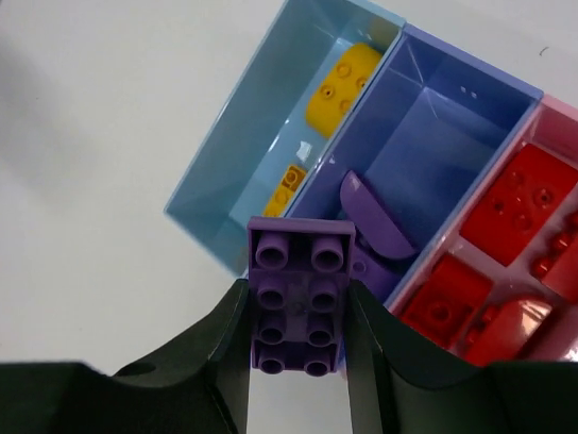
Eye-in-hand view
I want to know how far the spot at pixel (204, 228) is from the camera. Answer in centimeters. 28.2 cm
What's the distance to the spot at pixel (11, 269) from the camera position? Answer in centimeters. 44.9 cm
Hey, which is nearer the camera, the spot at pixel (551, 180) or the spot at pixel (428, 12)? the spot at pixel (551, 180)
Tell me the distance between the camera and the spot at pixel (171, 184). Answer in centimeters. 36.2 cm
